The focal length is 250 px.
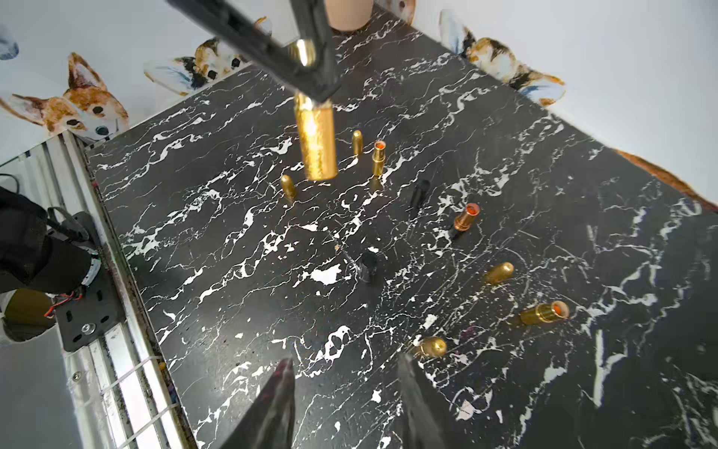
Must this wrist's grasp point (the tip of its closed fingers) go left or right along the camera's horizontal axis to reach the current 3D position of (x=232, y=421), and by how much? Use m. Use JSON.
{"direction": "left", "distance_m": 0.132}

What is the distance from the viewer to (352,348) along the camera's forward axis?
0.312 metres

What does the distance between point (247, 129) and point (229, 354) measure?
0.359 meters

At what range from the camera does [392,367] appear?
30.1cm

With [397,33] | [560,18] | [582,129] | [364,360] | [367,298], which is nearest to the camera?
[364,360]

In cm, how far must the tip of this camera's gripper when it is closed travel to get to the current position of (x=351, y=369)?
23.4

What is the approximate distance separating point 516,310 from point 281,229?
0.337 metres

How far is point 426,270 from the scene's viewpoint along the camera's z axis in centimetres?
34.7

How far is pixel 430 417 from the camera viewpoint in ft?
0.235

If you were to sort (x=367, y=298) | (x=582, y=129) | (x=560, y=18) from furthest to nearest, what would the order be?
(x=582, y=129), (x=560, y=18), (x=367, y=298)

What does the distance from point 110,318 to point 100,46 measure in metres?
0.459

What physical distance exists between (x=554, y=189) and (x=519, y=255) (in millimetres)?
128

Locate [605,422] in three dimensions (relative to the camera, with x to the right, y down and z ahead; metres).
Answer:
(0.276, 0.195, 0.269)

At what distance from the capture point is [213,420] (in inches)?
11.37

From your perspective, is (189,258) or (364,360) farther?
(189,258)

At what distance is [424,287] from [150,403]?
0.362 meters

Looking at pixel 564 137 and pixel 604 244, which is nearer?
pixel 604 244

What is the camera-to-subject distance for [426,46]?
54.8 centimetres

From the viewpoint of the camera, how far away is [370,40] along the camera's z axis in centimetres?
56.9

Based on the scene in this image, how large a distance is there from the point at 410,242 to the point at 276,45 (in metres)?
0.305

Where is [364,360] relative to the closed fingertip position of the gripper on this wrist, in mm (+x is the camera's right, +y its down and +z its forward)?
(19, 100, 211)

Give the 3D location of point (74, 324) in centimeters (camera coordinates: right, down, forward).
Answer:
(-35.9, 12.0, 33.0)

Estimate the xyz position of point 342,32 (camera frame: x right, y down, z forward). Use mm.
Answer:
(-12, -423, 588)

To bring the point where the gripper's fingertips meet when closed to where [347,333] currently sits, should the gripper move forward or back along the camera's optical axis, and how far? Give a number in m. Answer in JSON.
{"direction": "forward", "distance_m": 0.224}

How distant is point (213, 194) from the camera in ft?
1.375

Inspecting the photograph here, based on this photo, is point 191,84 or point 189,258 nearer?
point 189,258

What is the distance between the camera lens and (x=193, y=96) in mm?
524
